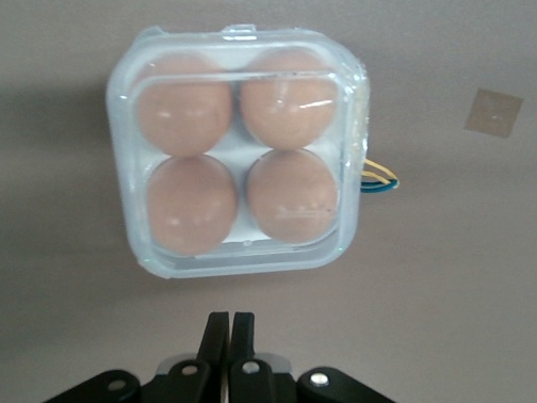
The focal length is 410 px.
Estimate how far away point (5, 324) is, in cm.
24.0
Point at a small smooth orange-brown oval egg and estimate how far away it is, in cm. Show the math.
Position in the image: (291, 183)
Opposite edges: (246, 196), (337, 196)
Size in pixels = 337 - 246 = 91 px
Actual size: about 4.0 cm
Depth = focal length * actual size / size in pixels = 410 * 4.0 / 91 = 18.0 cm
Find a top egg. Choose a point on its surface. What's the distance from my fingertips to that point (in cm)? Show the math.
Where the fingertips would meet: at (232, 336), depth: about 16.4 cm
Top egg: at (287, 109), depth: about 16.4 cm
Ahead = object depth - fingertip depth = 16.4 - 16.4 = 0.0 cm
Right of the fingertips: about 2.2 cm
Down from the fingertips: about -9.1 cm
Total distance = sqrt(ahead^2 + right^2 + down^2) = sqrt(0.0^2 + 2.2^2 + (-9.1)^2) = 9.4 cm
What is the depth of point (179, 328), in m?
0.256
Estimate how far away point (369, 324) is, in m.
0.272
